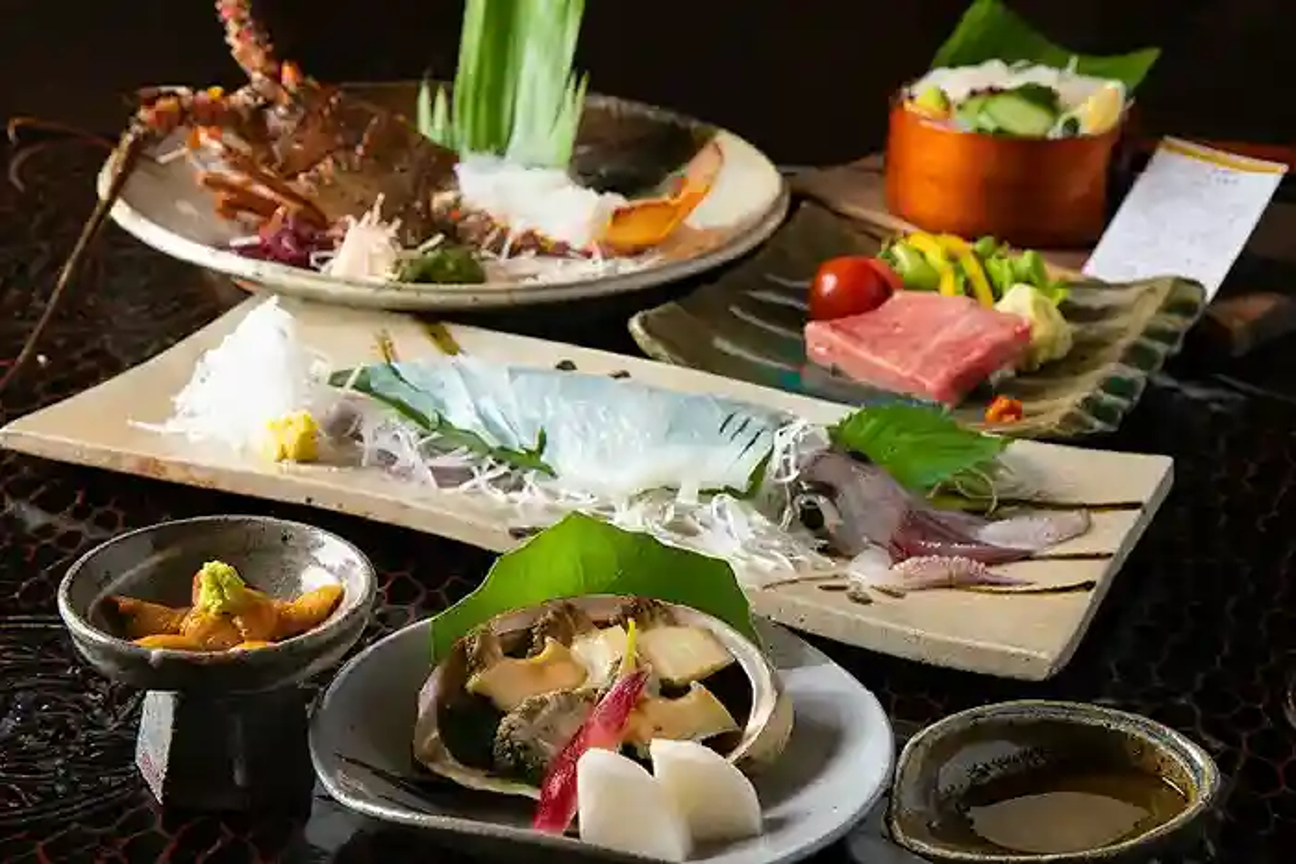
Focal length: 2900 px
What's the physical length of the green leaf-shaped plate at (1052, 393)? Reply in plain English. It's about 21.7 cm long.
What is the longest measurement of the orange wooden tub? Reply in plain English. It measures roughly 9.9 cm.
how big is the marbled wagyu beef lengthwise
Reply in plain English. About 8.9 cm, I think.
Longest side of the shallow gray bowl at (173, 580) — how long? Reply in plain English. Somewhere around 9.3 cm.
